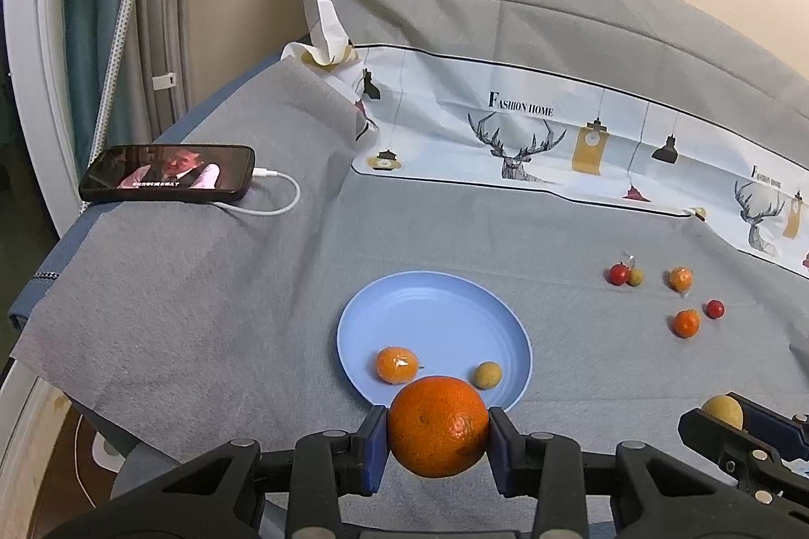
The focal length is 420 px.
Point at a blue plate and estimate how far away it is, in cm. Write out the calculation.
Location: (438, 315)
Opposite edges: (337, 335), (529, 342)
Span in the image = sqrt((529 - 337)^2 + (342 - 335)^2) = 192 px
Actual span: about 19.9 cm
Distance from the camera = focal length * actual span / span in the image = 420 * 19.9 / 192 = 43.5 cm
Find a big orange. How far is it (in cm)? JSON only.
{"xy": [438, 425], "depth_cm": 12.8}
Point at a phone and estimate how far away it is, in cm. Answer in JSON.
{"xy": [190, 172], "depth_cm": 29.8}
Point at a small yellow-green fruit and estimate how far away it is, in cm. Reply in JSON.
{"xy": [723, 407], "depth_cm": 16.0}
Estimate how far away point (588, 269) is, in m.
0.589
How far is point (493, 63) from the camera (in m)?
0.644
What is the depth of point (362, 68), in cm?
60.3
